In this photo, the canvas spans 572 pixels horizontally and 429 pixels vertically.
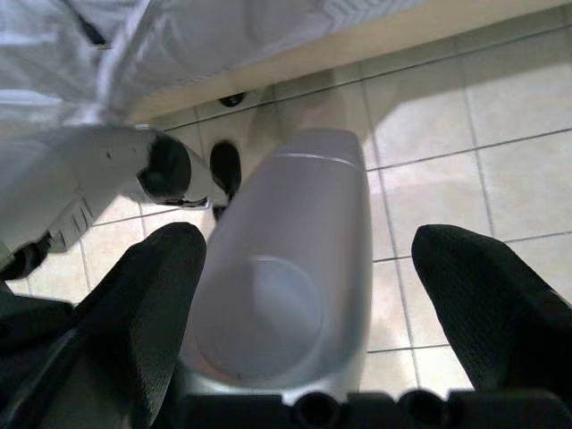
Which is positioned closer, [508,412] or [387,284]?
[508,412]

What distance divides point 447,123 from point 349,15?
39.2cm

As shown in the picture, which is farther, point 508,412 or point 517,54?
point 517,54

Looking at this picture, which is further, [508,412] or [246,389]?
[246,389]

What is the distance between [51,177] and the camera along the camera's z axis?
0.27 meters

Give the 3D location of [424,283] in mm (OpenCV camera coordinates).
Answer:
(39, 20, 101)

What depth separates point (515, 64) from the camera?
621 mm

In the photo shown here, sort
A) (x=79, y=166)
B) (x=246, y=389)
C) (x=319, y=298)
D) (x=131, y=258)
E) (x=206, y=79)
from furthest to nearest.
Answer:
(x=206, y=79) → (x=79, y=166) → (x=319, y=298) → (x=246, y=389) → (x=131, y=258)

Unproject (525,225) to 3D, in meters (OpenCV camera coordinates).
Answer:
(0.437, 0.026, 0.649)

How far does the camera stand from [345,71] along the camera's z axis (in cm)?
67.1

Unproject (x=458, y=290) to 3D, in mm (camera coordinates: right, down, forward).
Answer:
(40, 18, 82)

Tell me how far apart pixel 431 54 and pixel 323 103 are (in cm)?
21.0

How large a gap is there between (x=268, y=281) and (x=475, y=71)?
65.4cm

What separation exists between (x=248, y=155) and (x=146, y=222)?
28.6 cm

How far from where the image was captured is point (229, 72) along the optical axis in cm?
41.7

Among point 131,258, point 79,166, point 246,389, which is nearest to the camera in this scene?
point 131,258

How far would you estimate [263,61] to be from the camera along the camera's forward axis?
0.40 metres

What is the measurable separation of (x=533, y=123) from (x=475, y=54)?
6.23 inches

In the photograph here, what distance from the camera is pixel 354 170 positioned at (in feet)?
0.88

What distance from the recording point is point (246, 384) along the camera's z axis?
12.8cm

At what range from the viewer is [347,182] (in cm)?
24.3

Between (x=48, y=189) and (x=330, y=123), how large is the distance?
51.8cm

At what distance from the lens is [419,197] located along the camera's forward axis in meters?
0.68
